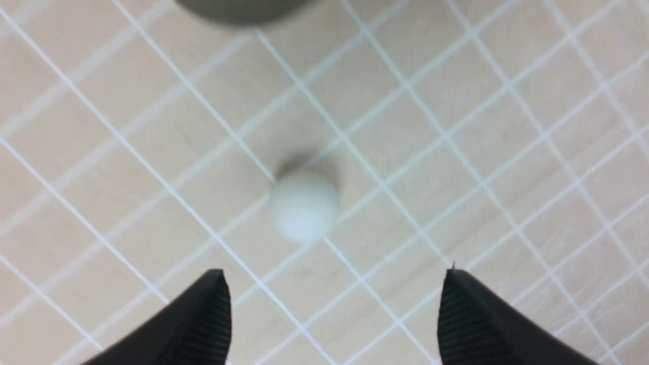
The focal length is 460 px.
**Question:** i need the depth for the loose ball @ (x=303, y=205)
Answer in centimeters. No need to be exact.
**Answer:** 22 centimetres

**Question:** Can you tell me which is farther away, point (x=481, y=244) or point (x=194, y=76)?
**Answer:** point (x=481, y=244)

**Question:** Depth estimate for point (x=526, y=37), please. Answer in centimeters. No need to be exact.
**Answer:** 26 centimetres

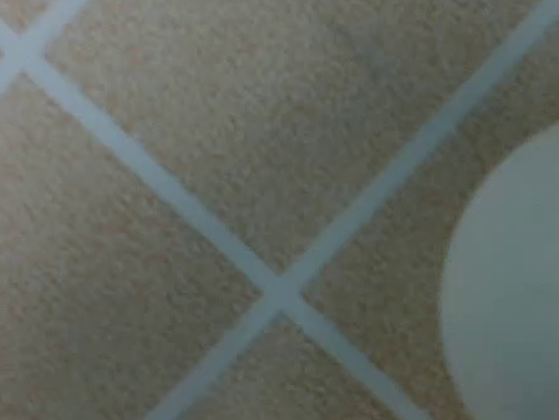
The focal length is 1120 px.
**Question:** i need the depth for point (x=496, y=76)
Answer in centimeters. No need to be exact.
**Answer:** 13 centimetres

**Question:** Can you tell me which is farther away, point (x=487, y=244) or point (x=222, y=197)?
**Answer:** point (x=222, y=197)

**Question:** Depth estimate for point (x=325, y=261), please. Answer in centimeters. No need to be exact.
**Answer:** 13 centimetres

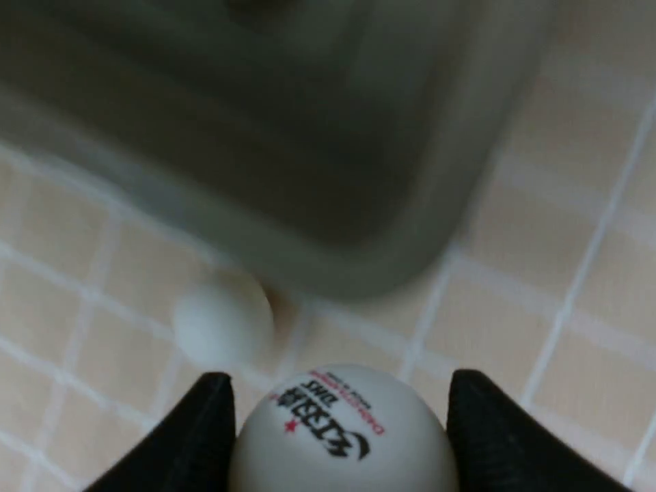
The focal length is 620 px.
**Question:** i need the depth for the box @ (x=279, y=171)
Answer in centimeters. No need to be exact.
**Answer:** 26 centimetres

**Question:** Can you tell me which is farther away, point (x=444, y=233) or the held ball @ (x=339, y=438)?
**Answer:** point (x=444, y=233)

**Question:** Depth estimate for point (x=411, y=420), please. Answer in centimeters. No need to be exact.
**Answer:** 10 centimetres

